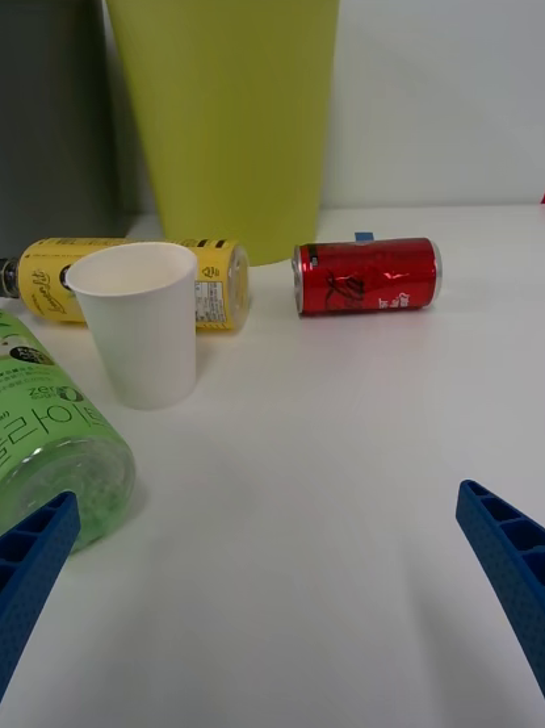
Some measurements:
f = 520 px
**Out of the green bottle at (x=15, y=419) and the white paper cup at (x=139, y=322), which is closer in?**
The green bottle sits closer.

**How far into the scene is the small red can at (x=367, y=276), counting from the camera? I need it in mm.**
The small red can at (x=367, y=276) sits about 371 millimetres away.

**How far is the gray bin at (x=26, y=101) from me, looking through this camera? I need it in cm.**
It's 41.0 centimetres away.

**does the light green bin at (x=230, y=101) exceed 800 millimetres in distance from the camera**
No

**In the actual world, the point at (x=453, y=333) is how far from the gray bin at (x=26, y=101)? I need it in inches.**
Around 15.1 inches, point to point.

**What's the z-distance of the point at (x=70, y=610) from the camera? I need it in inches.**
Estimated at 8.1 inches.

